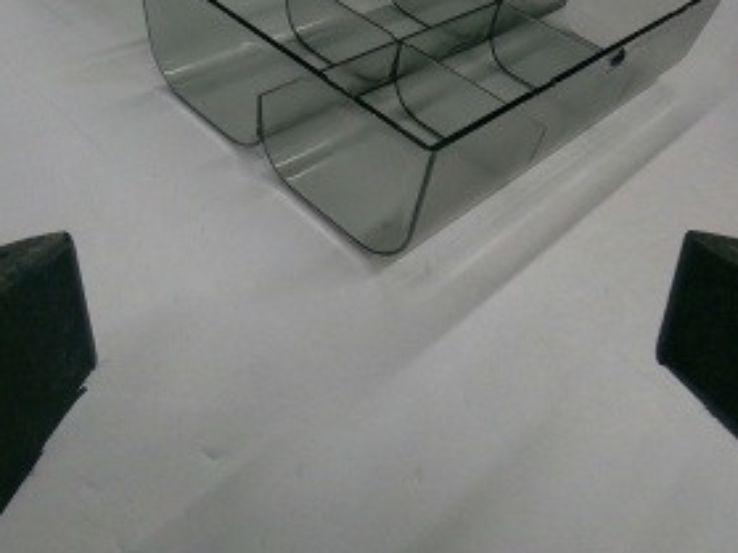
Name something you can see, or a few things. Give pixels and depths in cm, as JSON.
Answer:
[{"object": "box", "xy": [421, 91], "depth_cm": 21.6}]

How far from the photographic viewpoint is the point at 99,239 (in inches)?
6.02

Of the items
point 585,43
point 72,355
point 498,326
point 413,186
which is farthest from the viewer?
point 585,43

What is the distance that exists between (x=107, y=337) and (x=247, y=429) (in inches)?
1.65

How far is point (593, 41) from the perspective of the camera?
0.27 m

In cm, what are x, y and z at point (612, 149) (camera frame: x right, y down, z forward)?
(9.2, -4.8, 22.1)

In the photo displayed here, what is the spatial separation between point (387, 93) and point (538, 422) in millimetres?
124

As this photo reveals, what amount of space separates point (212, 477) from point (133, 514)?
0.02 m

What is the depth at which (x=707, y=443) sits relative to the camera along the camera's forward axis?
0.14m

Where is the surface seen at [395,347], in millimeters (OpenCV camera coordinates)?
(7, 18, 147)

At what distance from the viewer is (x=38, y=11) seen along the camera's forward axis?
0.22m

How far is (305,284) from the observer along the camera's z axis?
155mm

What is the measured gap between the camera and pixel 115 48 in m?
0.21

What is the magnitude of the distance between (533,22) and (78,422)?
23.7 centimetres

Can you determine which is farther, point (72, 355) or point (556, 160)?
point (556, 160)

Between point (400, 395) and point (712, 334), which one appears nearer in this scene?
point (712, 334)

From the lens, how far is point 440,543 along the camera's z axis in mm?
118

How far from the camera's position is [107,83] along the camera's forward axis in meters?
0.20
